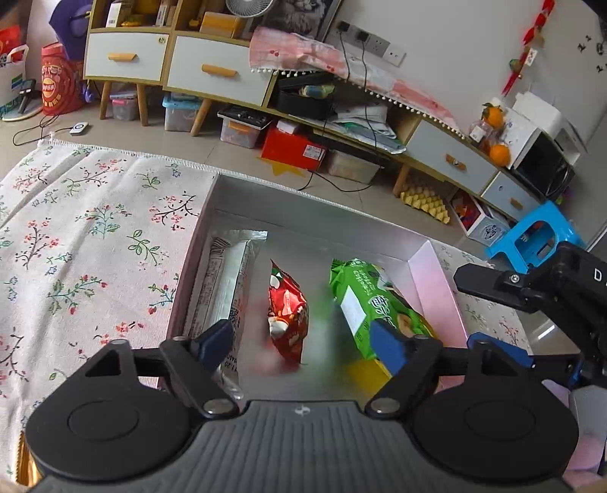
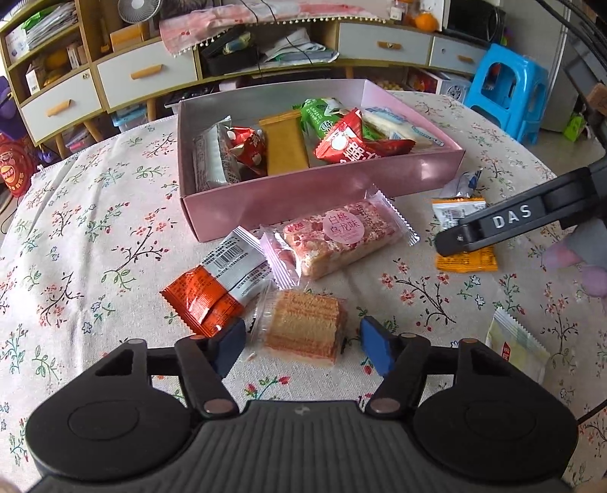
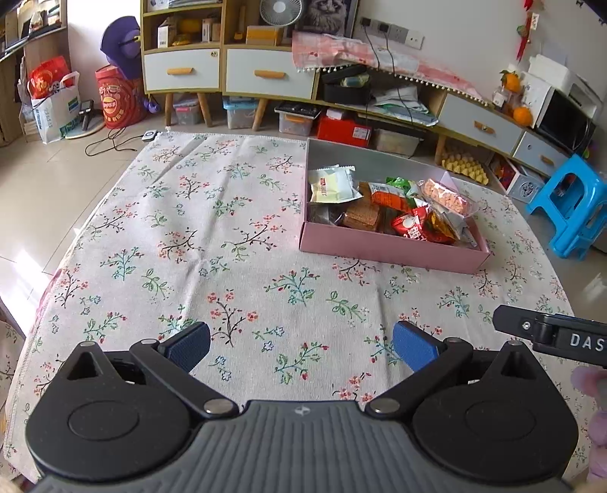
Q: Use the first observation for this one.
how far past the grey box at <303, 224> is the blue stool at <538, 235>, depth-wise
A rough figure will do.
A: 866 millimeters
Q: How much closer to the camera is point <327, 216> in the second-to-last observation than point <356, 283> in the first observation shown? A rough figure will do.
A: 37 millimeters
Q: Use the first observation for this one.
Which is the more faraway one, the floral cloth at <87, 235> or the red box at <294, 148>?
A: The red box
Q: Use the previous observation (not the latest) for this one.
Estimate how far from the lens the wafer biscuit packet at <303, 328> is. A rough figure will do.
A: 140 millimeters
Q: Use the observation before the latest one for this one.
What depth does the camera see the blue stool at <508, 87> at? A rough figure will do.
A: 1027 millimeters
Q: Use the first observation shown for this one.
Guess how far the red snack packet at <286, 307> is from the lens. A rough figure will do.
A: 184 millimeters
